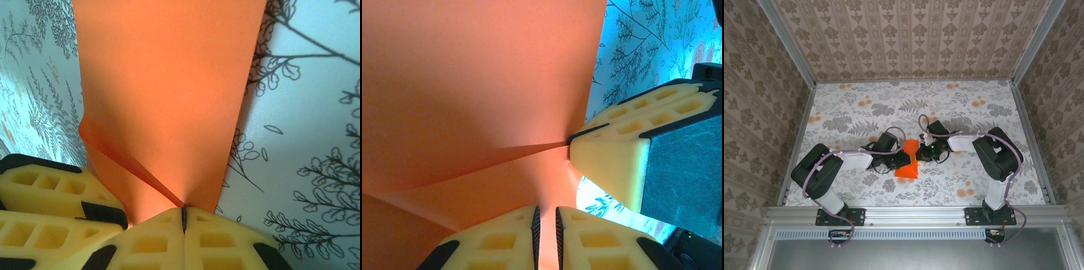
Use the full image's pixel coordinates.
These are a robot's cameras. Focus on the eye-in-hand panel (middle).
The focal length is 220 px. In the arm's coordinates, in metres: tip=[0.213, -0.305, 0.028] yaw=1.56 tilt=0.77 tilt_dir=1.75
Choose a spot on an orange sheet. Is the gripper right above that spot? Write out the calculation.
Orange sheet: pixel (474, 83)
Going straight down, the gripper lands at: (531, 205)
Gap right in the picture ≈ -0.021 m
Gap up in the picture ≈ 0.056 m
Picture right, in the arm's axes = (cos(yaw), sin(yaw)) = (cos(1.56), sin(1.56)) = (0.011, 1.000)
Picture up, in the arm's axes = (-sin(yaw), cos(yaw)) = (-1.000, 0.011)
Move = gap right × picture right + gap up × picture up = -0.021 × (0.011, 1.000) + 0.056 × (-1.000, 0.011) = (-0.056, -0.020) m
Target = tip + move = (0.213, -0.305) + (-0.056, -0.020) = (0.157, -0.325) m
Distance to move = √((-0.056)² + (-0.020)²) = 0.059 m
Lined up (within 0.02 m)? 0.059 ≥ 0.02, so no
